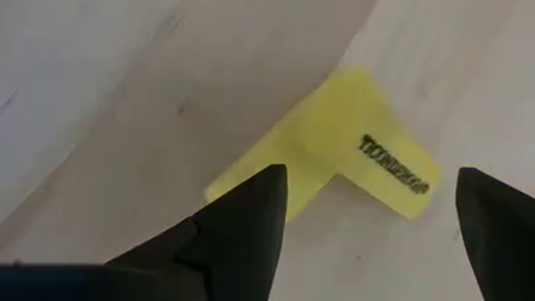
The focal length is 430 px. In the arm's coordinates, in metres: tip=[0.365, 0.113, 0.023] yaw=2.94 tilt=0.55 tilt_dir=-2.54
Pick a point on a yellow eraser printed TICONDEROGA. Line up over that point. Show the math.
Yellow eraser printed TICONDEROGA: at (340, 136)
Going straight down, the gripper lands at: (348, 178)
Error right in the picture ≈ -0.004 m
Error up in the picture ≈ 0.013 m
Picture right, in the arm's axes = (cos(yaw), sin(yaw)) = (cos(2.94), sin(2.94)) = (-0.980, 0.200)
Picture up, in the arm's axes = (-sin(yaw), cos(yaw)) = (-0.200, -0.980)
Move = error right × picture right + error up × picture up = -0.004 × (-0.980, 0.200) + 0.013 × (-0.200, -0.980) = (0.001, -0.014) m
Goal = tip + move = (0.365, 0.113) + (0.001, -0.014) = (0.366, 0.099) m
Distance to move = √(0.001² + (-0.014)²) = 0.014 m
Already lined up (within 0.02 m)? 0.014 < 0.02, so yes
